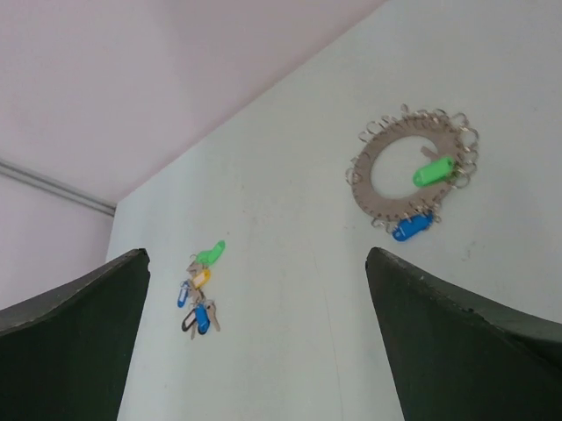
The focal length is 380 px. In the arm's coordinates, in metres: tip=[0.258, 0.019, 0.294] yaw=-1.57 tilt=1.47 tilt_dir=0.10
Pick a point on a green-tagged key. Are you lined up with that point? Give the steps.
Green-tagged key: pixel (433, 173)
Going straight down, the gripper lands at: (493, 353)
Error right in the image ~ -0.001 m
Error up in the image ~ 0.185 m
Image right, in the arm's axes = (cos(yaw), sin(yaw)) = (cos(-1.57), sin(-1.57)) = (0.001, -1.000)
Image up, in the arm's axes = (-sin(yaw), cos(yaw)) = (1.000, 0.001)
Move = error right * image right + error up * image up = -0.001 * (0.001, -1.000) + 0.185 * (1.000, 0.001) = (0.185, 0.001) m
Goal = tip + move = (0.258, 0.019) + (0.185, 0.001) = (0.443, 0.020) m
Distance to move = sqrt(0.185**2 + 0.001**2) = 0.185 m
Lined up (within 0.02 m)? 0.185 >= 0.02, so no
